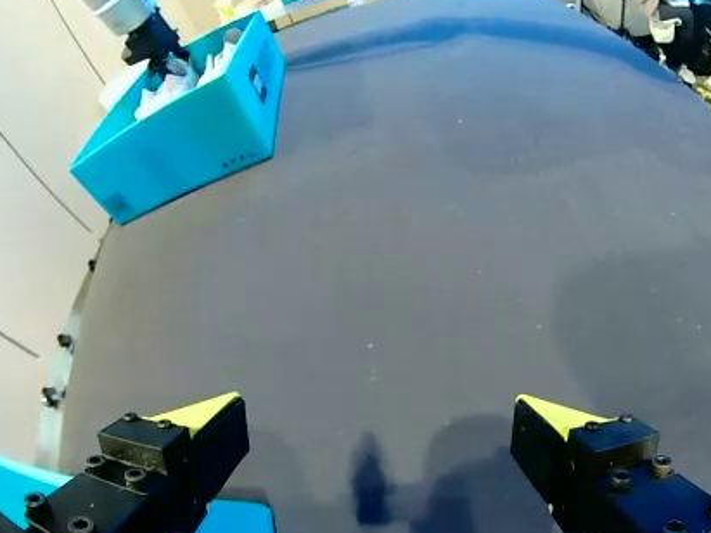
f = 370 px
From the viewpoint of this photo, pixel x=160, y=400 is 311 millimeters away.
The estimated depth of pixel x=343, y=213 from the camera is 370 millimeters.
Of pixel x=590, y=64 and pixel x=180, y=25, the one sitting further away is pixel x=180, y=25.
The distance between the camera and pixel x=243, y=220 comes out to 416 millimeters.
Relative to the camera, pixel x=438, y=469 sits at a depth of 215 millimeters.
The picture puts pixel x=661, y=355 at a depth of 197 millimeters.
